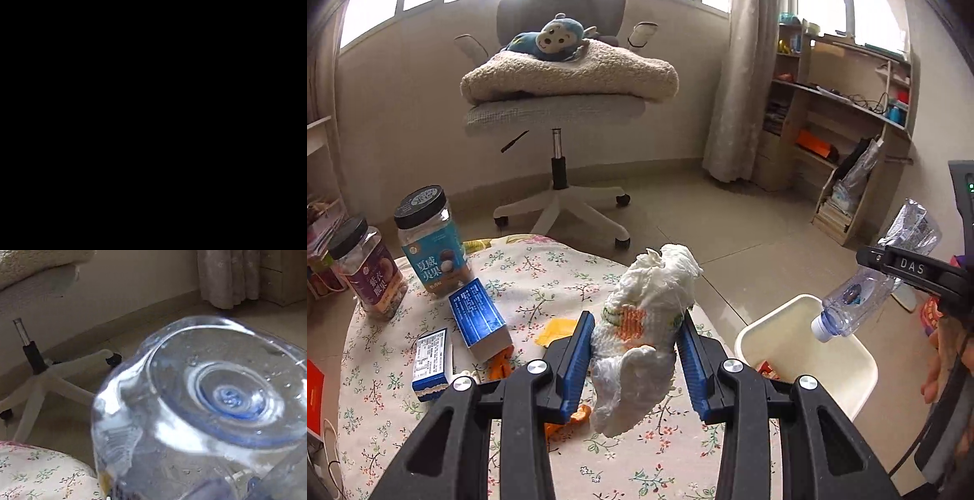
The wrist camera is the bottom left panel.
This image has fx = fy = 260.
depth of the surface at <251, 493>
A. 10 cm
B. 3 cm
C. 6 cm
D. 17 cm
C
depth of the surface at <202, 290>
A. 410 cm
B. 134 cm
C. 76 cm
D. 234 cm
B
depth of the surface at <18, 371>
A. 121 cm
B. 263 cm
A
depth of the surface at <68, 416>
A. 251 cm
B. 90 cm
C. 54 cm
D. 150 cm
B
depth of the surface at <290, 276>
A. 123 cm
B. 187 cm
A
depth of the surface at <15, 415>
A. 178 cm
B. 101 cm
B
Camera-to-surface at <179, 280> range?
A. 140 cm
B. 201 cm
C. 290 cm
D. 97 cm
A
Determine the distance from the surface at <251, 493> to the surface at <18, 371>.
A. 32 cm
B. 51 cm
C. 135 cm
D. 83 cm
C
